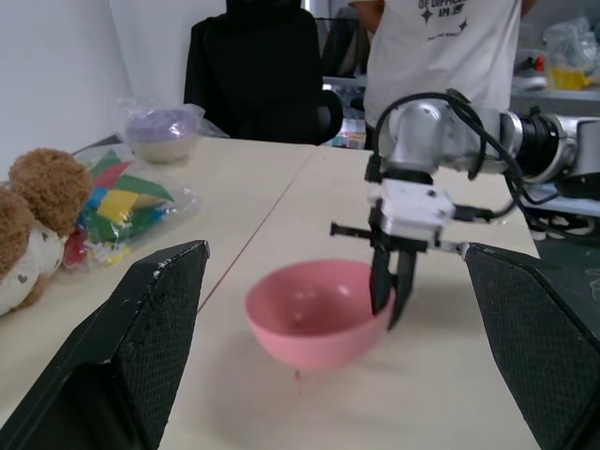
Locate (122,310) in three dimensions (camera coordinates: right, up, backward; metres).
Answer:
(-0.031, -0.015, -0.064)

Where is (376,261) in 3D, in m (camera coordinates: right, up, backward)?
(0.062, -0.028, -0.299)

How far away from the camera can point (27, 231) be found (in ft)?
1.02

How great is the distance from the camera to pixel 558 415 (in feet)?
0.21

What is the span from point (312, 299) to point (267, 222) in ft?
0.73

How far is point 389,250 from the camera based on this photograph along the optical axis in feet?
0.97

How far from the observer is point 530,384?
0.07 m

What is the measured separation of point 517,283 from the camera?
0.255ft

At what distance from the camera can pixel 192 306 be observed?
0.293ft

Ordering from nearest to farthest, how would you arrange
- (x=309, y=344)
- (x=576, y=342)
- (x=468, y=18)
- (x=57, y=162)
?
(x=576, y=342), (x=309, y=344), (x=57, y=162), (x=468, y=18)

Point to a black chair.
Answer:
(262, 66)

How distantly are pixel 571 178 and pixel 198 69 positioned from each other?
2.991 ft

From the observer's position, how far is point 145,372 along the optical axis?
0.210 ft

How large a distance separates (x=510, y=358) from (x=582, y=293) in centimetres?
2.1

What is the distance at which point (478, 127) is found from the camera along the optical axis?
306mm

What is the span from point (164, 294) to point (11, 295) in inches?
14.65

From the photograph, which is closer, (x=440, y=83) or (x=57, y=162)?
(x=57, y=162)

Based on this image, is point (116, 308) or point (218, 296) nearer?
point (116, 308)

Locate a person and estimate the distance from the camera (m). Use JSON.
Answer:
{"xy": [442, 47], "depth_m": 0.897}

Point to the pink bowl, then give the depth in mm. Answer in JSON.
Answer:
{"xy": [315, 315], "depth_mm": 335}
